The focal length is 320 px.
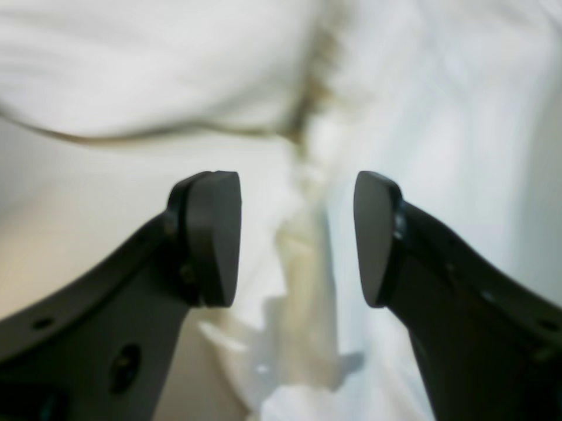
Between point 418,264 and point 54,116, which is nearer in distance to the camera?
point 418,264

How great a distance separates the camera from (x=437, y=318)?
6.8 cm

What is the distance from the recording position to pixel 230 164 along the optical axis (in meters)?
0.231

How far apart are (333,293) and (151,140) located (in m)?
0.165

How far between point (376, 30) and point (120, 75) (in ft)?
0.617

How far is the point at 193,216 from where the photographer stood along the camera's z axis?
85 millimetres

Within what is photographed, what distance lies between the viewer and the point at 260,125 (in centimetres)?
23.3

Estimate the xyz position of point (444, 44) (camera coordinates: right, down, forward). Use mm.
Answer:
(130, -133, 244)

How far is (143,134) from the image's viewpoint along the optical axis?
0.229 metres

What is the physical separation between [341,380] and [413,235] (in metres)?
0.189

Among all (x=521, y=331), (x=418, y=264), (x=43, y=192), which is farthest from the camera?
(x=43, y=192)

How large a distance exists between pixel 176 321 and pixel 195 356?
14.7 centimetres

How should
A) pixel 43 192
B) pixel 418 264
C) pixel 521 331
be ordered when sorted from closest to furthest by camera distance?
1. pixel 521 331
2. pixel 418 264
3. pixel 43 192

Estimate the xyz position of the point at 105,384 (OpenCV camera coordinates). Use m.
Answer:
(-0.033, 0.033, 0.065)

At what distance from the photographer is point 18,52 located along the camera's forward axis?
0.744 ft

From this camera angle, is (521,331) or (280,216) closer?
(521,331)

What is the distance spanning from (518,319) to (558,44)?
326mm

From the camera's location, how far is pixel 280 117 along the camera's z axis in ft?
0.769

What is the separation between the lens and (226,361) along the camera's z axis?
8.71 inches

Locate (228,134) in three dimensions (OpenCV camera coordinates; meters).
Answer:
(-0.037, -0.054, 0.232)

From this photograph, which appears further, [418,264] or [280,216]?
[280,216]

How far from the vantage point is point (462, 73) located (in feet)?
0.797

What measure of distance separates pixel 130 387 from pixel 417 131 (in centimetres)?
23.6
